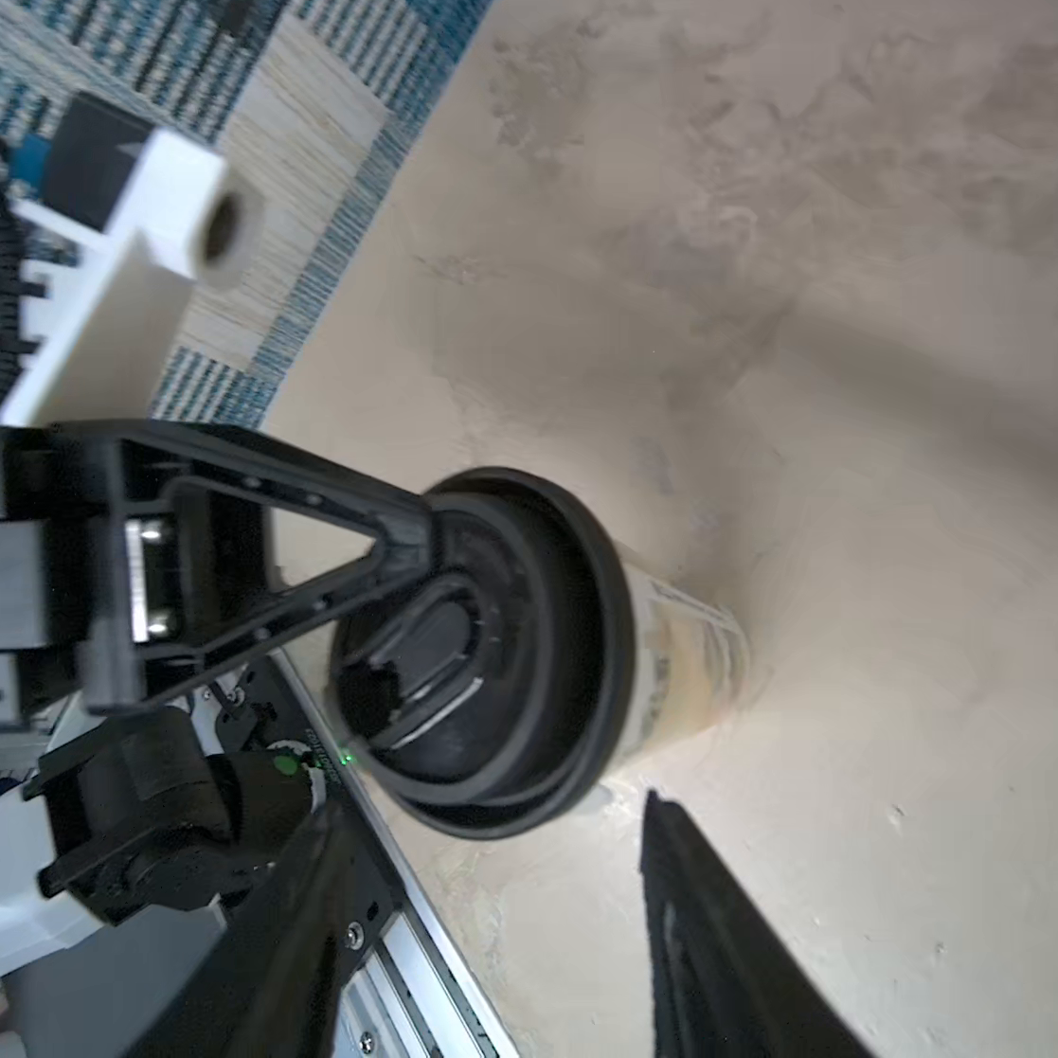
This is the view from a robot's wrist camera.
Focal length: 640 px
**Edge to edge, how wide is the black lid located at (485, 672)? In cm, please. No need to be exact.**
approx. 6 cm

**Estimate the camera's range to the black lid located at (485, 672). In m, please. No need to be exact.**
approx. 0.15 m

